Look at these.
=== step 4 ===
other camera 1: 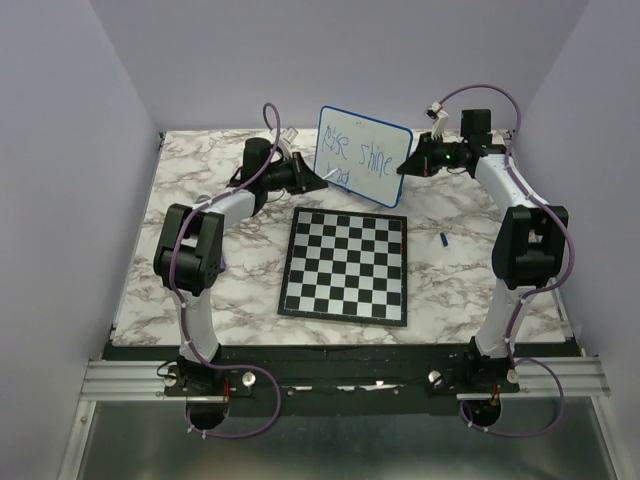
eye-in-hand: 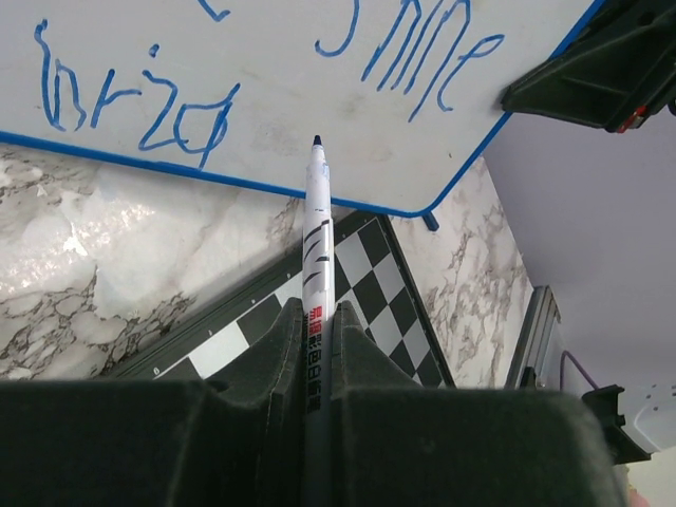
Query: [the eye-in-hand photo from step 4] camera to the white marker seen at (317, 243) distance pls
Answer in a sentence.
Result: That's 13.3 centimetres.
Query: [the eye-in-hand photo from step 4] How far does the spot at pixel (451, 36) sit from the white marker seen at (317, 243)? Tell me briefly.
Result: About 14.7 centimetres, straight-line.
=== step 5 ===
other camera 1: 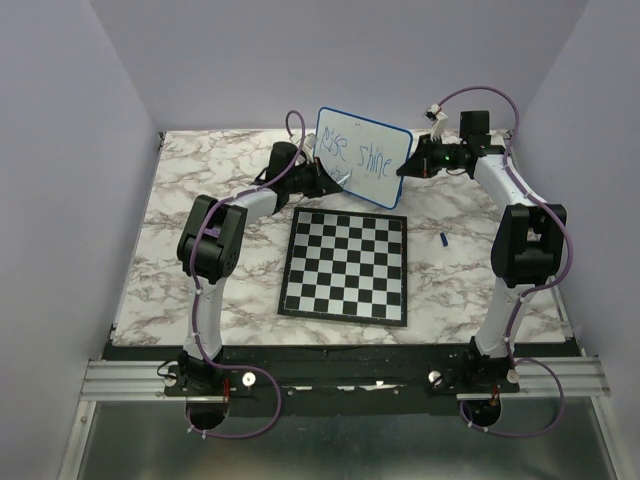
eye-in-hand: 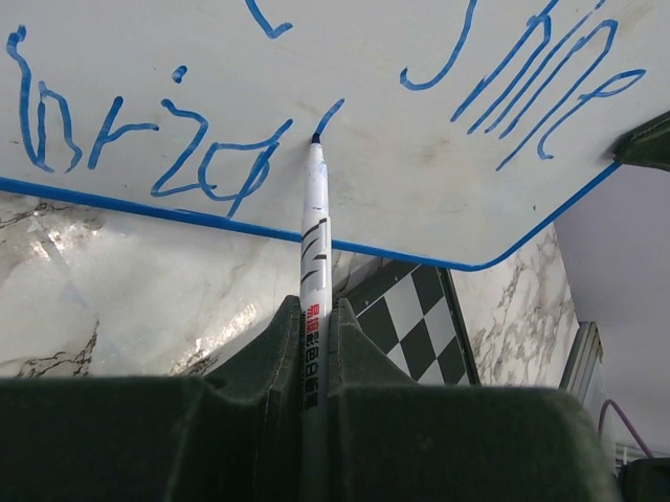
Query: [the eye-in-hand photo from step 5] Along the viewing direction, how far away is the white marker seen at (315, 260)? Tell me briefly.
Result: 13.1 centimetres, roughly.
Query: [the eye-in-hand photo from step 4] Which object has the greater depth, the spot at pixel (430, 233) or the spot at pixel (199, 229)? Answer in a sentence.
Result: The spot at pixel (430, 233) is further.
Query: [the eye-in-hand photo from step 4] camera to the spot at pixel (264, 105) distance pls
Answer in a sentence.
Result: The camera is 20.6 centimetres from the spot at pixel (264, 105).
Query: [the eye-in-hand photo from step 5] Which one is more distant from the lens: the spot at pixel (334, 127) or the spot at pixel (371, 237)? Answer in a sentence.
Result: The farther one is the spot at pixel (371, 237).
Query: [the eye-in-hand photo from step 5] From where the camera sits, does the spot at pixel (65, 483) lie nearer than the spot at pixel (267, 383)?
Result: yep
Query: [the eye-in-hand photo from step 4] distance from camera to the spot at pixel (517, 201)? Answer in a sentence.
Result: The camera is 72.2 centimetres from the spot at pixel (517, 201).
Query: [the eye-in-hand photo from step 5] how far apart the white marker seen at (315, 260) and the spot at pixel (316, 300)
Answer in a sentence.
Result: That's roughly 1.3 centimetres.
